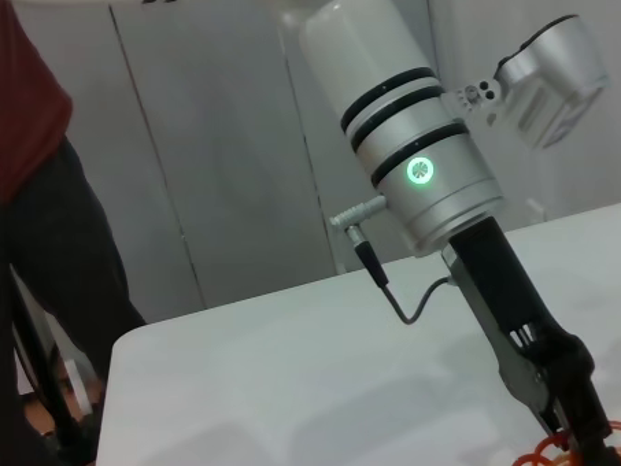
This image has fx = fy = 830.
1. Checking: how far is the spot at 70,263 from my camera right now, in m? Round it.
1.43
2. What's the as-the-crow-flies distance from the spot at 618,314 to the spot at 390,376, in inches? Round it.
7
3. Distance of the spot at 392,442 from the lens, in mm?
541
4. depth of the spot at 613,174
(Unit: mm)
1235
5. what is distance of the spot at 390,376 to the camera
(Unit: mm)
618
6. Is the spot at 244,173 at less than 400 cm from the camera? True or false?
true
